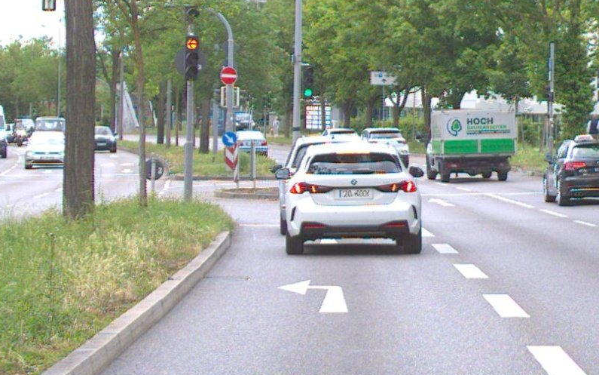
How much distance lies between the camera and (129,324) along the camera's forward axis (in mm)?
19948

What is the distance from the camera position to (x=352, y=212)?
110 feet

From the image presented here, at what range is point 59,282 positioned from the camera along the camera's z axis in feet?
71.9

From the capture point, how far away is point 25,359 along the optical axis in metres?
15.9

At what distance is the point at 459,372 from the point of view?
17.3 m

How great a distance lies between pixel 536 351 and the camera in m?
18.9

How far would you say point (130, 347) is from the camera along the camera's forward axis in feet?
57.5

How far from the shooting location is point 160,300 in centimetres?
2319

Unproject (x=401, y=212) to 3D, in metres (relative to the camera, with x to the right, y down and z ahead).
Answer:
(1.32, 0.32, 33.47)

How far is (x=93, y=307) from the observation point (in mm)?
20158

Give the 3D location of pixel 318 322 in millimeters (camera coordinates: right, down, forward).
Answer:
(160, 1130, 21776)
